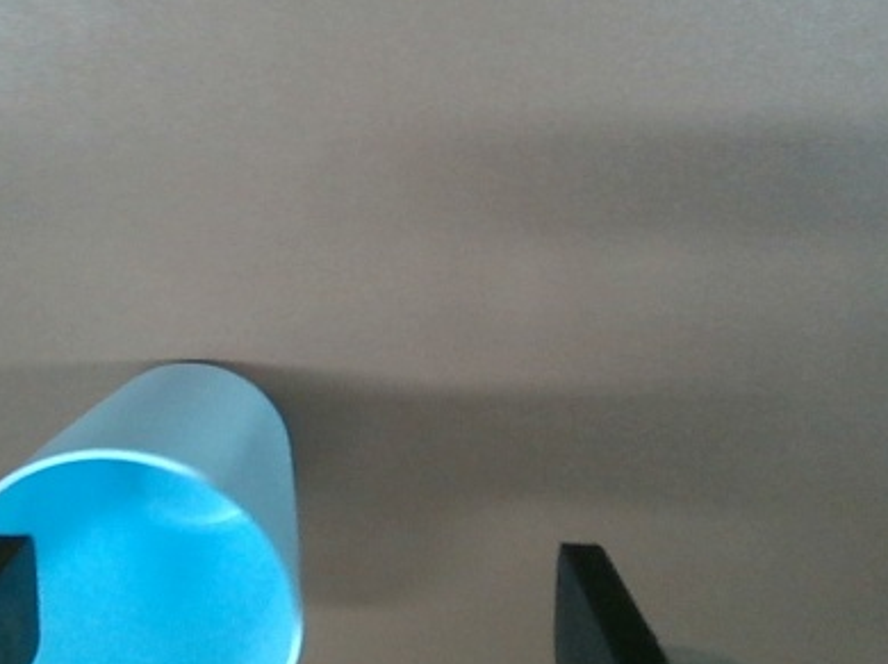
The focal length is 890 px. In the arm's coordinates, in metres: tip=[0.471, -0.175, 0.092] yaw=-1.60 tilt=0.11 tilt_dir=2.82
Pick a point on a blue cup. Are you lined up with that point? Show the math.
Blue cup: at (155, 508)
Spot straight below the gripper: (328, 404)
Gap right in the image ≈ -0.052 m
Gap up in the image ≈ -0.031 m
Image right, in the arm's axes = (cos(yaw), sin(yaw)) = (cos(-1.60), sin(-1.60)) = (-0.029, -1.000)
Image up, in the arm's axes = (-sin(yaw), cos(yaw)) = (1.000, -0.029)
Move = gap right * image right + gap up * image up = -0.052 * (-0.029, -1.000) + (-0.031) * (1.000, -0.029) = (-0.029, 0.053) m
Goal = tip + move = (0.471, -0.175) + (-0.029, 0.053) = (0.442, -0.122) m
Distance to move = sqrt((-0.029)^2 + 0.053^2) = 0.060 m
Lined up (within 0.02 m)? 0.060 >= 0.02, so no
